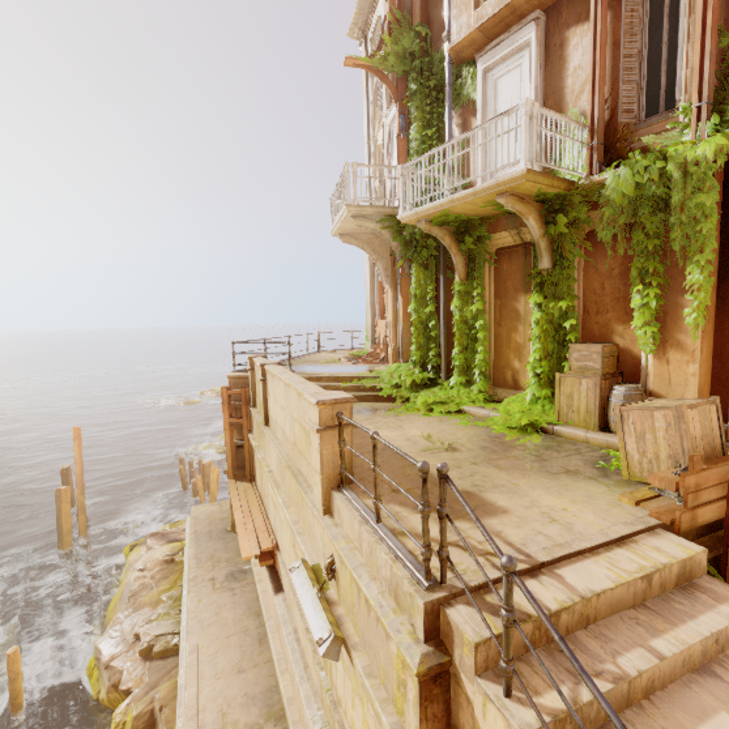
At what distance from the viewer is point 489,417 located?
28.8 feet

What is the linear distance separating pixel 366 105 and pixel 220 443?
1051 inches

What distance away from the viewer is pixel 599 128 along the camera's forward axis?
7295 millimetres

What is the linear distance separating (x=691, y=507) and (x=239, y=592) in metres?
10.1

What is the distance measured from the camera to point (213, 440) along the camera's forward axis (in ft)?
114

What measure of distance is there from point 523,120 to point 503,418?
5.25 meters

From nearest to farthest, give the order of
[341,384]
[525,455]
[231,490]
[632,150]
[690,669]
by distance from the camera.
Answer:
1. [690,669]
2. [525,455]
3. [632,150]
4. [341,384]
5. [231,490]

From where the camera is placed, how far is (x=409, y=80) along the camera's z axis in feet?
37.5

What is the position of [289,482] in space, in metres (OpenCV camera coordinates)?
(-1.35, 2.15, 7.66)

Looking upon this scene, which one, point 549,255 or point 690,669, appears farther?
point 549,255

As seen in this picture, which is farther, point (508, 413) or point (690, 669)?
point (508, 413)

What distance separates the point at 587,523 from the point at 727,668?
1.46m

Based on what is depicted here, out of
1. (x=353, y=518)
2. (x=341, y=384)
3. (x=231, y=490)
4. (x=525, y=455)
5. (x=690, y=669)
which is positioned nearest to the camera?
(x=690, y=669)

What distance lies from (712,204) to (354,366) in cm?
1072

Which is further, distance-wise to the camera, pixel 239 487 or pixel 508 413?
pixel 239 487

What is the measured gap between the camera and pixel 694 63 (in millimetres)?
6271

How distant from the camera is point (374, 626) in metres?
3.97

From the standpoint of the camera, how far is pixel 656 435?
198 inches

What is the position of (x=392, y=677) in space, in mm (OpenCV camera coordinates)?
(251, 2714, 3619)

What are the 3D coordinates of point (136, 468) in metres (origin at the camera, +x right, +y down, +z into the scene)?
(-16.73, 7.66, 31.63)

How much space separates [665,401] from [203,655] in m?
9.69

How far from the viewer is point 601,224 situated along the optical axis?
7153 millimetres

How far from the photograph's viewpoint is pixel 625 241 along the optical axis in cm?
684
